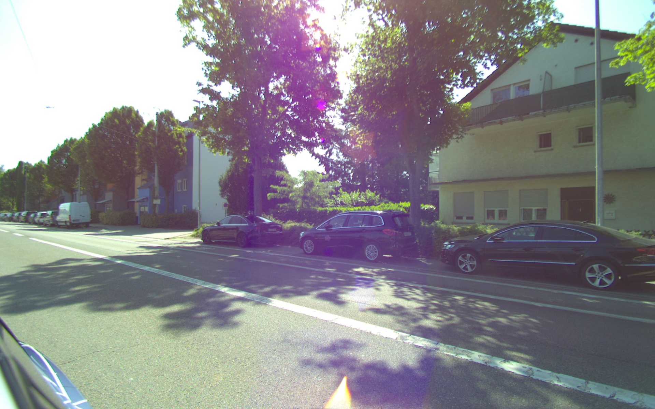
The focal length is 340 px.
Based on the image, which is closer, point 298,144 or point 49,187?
point 298,144

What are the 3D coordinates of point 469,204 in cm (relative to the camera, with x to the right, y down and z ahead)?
(835, 5, 1936)

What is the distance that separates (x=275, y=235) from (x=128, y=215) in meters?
29.1

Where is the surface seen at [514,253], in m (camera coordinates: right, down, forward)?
(4.66, 1.18, 8.26)

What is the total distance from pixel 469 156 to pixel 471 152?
283mm

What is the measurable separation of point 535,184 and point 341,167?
23105 mm

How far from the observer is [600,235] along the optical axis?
283 inches

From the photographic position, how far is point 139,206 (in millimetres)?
37124

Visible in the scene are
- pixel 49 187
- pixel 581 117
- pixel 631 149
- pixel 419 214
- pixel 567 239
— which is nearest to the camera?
pixel 567 239

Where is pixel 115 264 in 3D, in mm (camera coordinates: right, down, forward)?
(-5593, 1618, 9210)

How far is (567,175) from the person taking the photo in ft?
48.6

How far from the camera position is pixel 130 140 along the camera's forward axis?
3809 centimetres

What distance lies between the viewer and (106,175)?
123ft

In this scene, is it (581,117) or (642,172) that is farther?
(581,117)

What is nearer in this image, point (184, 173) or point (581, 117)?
point (581, 117)

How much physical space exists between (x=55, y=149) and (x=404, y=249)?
61.7m

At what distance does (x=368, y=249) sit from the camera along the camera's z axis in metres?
10.8

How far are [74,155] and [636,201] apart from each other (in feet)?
189

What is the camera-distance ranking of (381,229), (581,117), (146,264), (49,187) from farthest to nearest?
(49,187) > (581,117) > (381,229) > (146,264)

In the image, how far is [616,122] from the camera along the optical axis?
14.4 m

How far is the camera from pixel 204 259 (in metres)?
10.7

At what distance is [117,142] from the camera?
3689 centimetres

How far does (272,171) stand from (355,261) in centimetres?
1158
